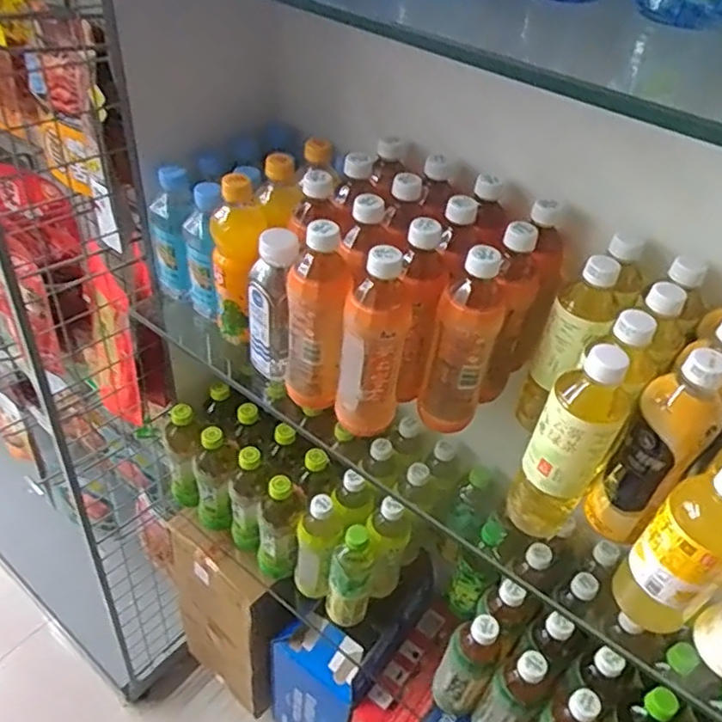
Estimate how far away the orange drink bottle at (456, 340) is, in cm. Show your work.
Opposite edges: (491, 246), (435, 430)
Actual span: about 19.6 cm
Span in pixels = sqrt((491 - 435)^2 + (430 - 246)^2) = 192 px
Focal length: about 630 px
Depth = focal length * actual span / span in pixels = 630 * 19.6 / 192 = 64.3 cm
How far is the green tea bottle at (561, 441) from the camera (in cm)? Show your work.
Opposite edges: (618, 346), (524, 534)
Actual span: about 18.6 cm
Span in pixels = sqrt((618 - 524)^2 + (534 - 346)^2) = 210 px
Depth = focal length * actual span / span in pixels = 630 * 18.6 / 210 = 55.8 cm
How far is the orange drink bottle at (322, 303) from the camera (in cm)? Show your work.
Opposite edges: (320, 219), (315, 411)
Actual span: about 19.9 cm
Span in pixels = sqrt((320 - 315)^2 + (411 - 219)^2) = 192 px
Depth = focal length * actual span / span in pixels = 630 * 19.9 / 192 = 65.3 cm
